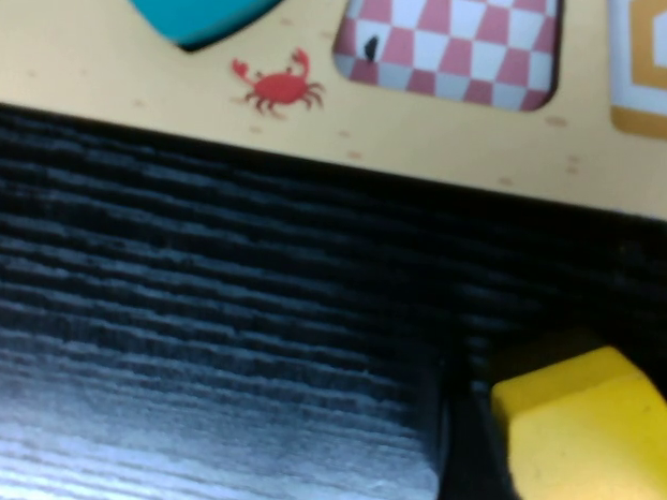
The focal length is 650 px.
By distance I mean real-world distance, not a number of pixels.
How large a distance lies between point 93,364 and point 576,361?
3.38 inches

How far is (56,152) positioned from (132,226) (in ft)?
0.057

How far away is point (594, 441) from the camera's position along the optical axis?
10.6 cm

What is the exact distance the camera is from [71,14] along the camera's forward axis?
9.2 cm

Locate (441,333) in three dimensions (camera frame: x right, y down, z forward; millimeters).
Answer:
(20, 15, 118)

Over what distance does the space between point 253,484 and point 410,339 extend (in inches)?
1.69

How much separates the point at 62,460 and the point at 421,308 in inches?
2.97

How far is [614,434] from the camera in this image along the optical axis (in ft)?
0.347

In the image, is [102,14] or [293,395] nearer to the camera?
[102,14]

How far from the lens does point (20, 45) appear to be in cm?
9.3

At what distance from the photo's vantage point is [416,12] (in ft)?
0.317

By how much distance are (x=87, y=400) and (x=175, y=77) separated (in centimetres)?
6.4

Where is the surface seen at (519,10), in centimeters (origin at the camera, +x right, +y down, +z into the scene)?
(2.7, -3.5, 9.7)

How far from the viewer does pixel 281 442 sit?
4.88 inches

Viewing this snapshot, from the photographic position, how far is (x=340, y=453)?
125 millimetres

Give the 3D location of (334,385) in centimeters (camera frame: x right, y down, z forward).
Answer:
(0.0, 2.5, 12.1)

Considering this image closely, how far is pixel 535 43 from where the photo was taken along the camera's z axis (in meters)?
0.098

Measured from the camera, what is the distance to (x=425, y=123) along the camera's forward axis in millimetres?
98

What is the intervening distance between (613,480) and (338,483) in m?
0.050
